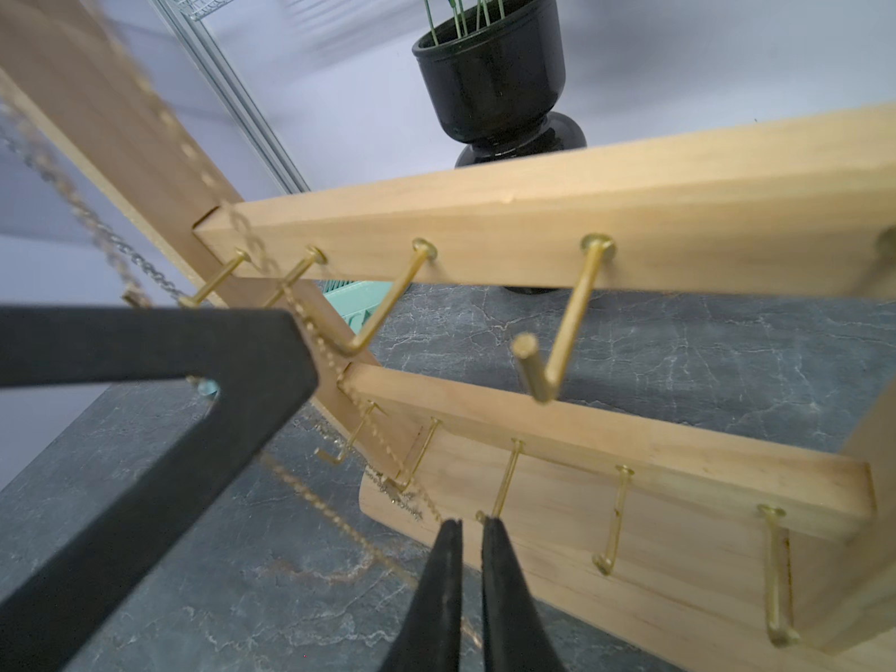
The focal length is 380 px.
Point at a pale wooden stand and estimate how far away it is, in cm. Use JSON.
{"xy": [763, 207], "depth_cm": 5.5}
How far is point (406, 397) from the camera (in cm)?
16.6
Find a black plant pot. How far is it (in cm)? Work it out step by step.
Position in the image: (496, 74)
Endpoints: (430, 96), (564, 67)
Span in the image = √((564 - 430)² + (96 - 67)²) = 137 px
True span ≈ 7.7 cm
Distance from the camera = focal length × true span / span in the image = 380 × 7.7 / 137 = 21.4 cm
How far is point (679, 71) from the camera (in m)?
0.378
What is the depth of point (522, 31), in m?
0.187
